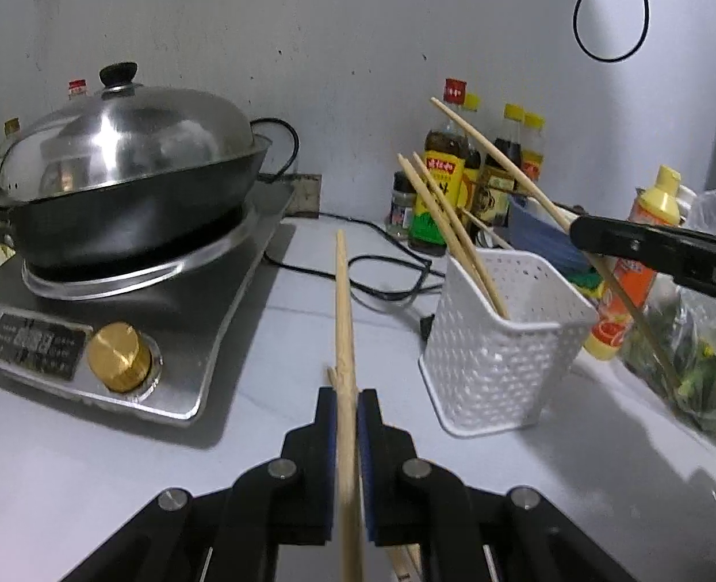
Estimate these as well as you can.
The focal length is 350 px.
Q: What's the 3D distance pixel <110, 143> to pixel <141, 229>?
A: The distance is about 76 millimeters.
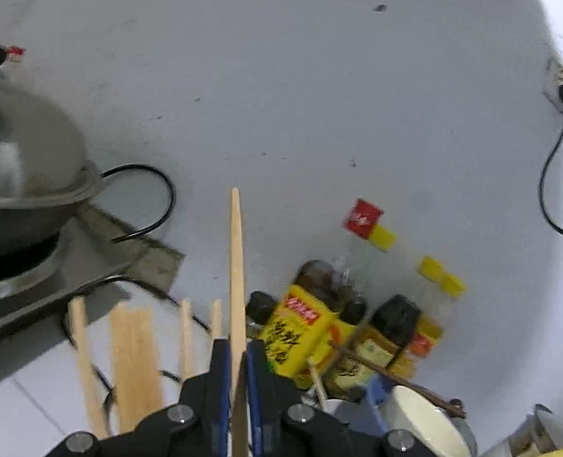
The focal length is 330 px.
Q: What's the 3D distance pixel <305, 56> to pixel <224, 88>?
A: The distance is about 122 millimeters.
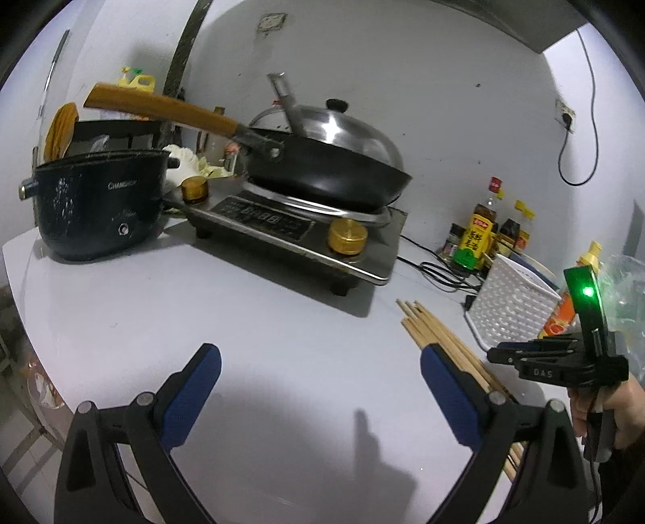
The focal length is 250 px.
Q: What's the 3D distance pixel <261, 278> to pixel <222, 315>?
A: The distance is about 89 millimeters.
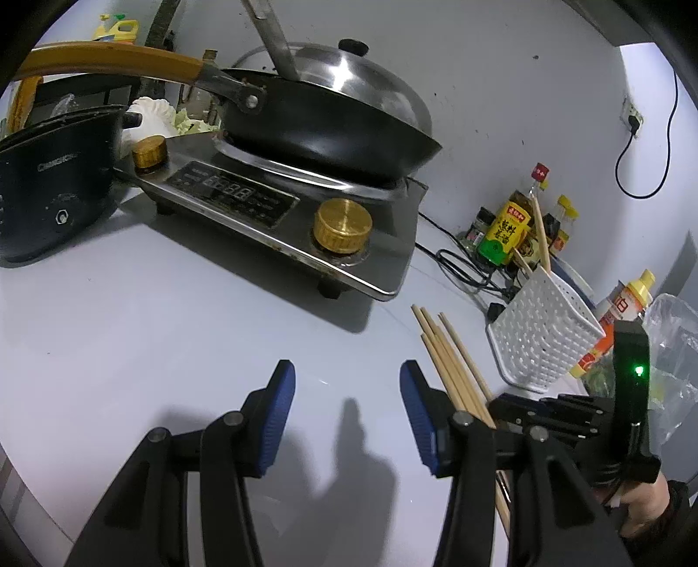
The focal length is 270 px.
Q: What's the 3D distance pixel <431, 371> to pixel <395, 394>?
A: The distance is about 52 millimeters.
